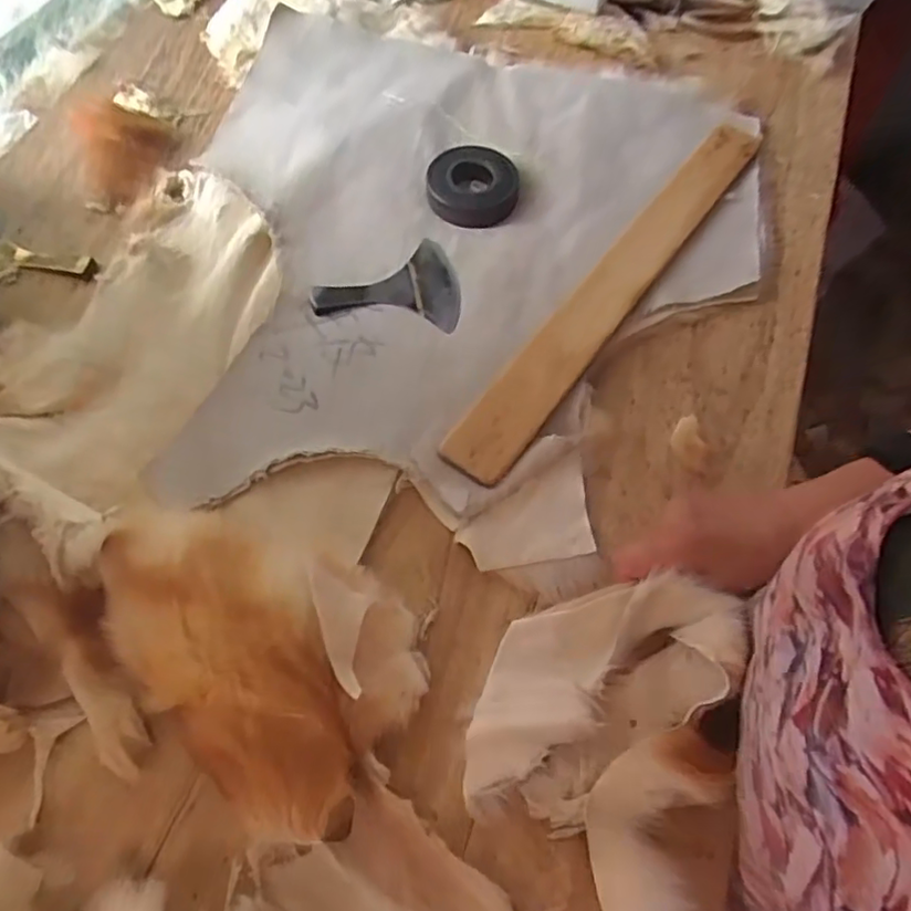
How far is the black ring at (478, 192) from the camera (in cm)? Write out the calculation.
Edge pixels: (425, 187), (520, 187)
Actual size: about 9.1 cm
Size in the image = 520 - 425 = 95 px
Focal length: about 680 px
Distance = focal length * actual size / size in the image = 680 * 9.1 / 95 = 65.1 cm
